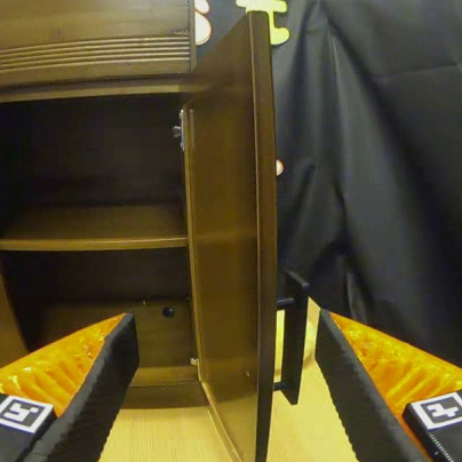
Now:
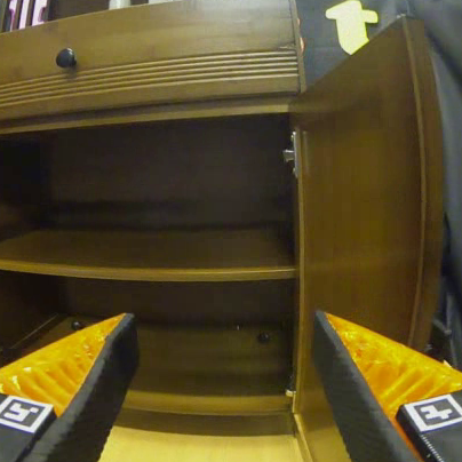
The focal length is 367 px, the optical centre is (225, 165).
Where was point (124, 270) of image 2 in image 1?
[29, 242]
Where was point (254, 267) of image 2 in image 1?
[150, 236]
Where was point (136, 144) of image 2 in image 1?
[41, 124]
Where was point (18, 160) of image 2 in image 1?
out of view
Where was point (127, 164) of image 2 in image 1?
[32, 143]
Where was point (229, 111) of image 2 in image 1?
[123, 90]
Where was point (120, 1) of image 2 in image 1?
out of view
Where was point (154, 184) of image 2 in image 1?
[58, 163]
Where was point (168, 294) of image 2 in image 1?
[74, 272]
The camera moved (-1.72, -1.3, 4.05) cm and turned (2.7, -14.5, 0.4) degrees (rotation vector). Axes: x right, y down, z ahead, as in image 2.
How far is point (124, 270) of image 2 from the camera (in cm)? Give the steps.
Match in image 1: (29, 242)
Lens distortion: too large to triangulate
Depth by eye ≈ 47.3 cm
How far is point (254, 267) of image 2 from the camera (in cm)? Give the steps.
Match in image 1: (150, 236)
Lens distortion: too large to triangulate
Depth by eye ≈ 46.1 cm
